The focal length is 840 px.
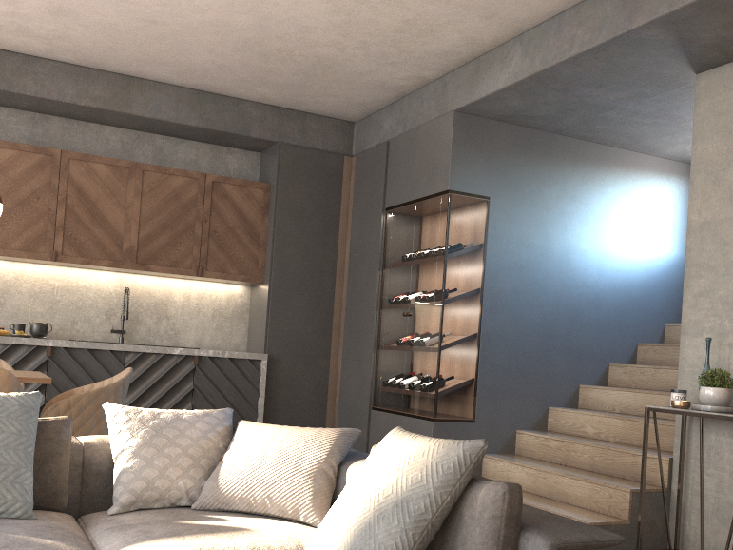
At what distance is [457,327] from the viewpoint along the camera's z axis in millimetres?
5922

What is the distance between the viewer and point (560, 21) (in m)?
4.98

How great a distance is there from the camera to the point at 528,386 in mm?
6150

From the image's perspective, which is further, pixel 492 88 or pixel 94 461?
pixel 492 88

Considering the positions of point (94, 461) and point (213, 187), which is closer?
point (94, 461)

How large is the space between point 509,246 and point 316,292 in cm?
191

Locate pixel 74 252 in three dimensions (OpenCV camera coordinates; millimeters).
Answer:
(-2273, -169, 6640)

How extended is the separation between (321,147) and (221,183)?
0.93 meters

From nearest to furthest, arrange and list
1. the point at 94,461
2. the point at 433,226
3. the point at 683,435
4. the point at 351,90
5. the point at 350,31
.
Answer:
the point at 94,461 → the point at 683,435 → the point at 350,31 → the point at 433,226 → the point at 351,90

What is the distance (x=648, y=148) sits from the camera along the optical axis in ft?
21.7

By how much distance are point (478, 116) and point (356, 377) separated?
2.34 m

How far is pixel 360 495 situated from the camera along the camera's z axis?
2281mm

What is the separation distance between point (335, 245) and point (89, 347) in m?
2.24

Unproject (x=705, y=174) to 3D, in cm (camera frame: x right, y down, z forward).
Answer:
(193, -57, 479)

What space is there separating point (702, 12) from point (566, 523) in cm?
299

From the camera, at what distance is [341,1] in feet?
16.7

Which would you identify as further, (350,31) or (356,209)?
(356,209)

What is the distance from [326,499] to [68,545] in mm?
879

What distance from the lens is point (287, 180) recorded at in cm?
725

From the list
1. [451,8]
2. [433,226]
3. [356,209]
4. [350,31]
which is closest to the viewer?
[451,8]

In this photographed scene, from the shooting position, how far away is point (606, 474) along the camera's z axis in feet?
17.0

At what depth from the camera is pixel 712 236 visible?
4.69 m

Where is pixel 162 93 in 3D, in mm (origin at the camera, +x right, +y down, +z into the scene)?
(-1626, -1434, 6869)
